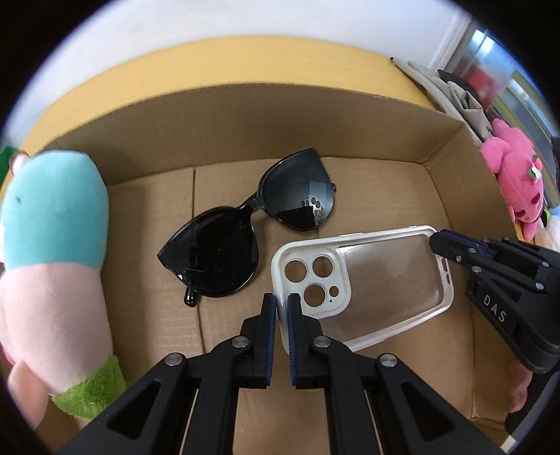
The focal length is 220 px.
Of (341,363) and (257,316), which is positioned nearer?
(341,363)

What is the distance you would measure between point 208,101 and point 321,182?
0.330ft

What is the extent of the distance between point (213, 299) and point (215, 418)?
0.346 ft

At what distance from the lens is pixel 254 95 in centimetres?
11.9

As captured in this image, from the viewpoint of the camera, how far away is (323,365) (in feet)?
0.223

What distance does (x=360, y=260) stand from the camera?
15.3 cm

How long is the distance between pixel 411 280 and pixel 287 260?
105 millimetres

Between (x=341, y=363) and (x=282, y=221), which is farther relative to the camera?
(x=282, y=221)

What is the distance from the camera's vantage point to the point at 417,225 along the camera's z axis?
0.599 ft

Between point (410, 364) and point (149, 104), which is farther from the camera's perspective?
point (410, 364)

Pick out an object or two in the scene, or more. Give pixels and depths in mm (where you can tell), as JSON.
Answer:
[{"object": "open cardboard box", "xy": [245, 116], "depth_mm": 136}, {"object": "clear phone case", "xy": [371, 284]}]

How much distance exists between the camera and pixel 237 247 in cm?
13.6

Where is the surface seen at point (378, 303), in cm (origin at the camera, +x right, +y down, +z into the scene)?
(7.3, 4.5, 14.5)

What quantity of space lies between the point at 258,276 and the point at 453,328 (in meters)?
0.197

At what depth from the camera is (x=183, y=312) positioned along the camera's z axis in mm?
134

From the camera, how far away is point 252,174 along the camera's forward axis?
6.99 inches

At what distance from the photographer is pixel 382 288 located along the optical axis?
0.148 meters

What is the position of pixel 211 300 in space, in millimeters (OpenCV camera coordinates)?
(-48, 40, 140)
